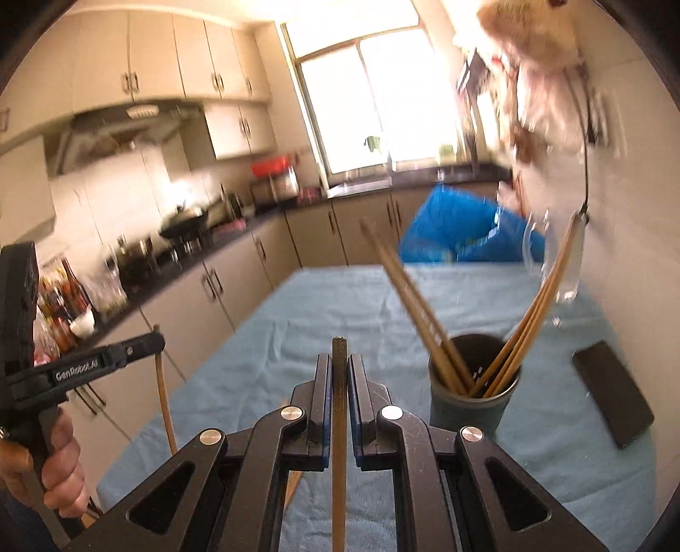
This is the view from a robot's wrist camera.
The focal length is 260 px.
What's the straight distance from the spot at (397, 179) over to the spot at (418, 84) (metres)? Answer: 0.896 metres
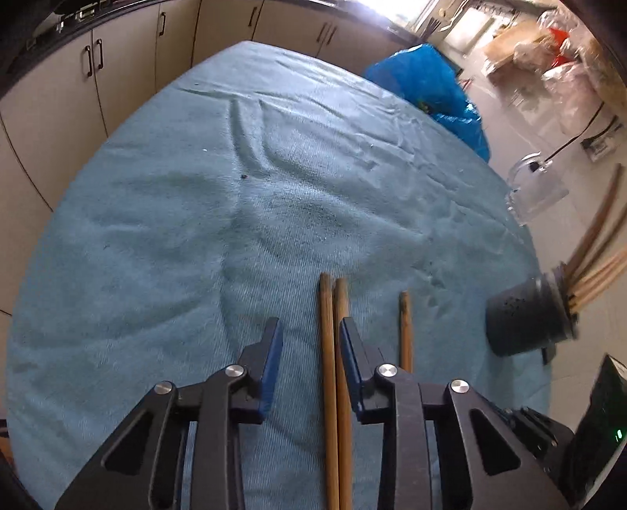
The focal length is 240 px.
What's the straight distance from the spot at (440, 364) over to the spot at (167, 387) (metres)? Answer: 0.185 metres
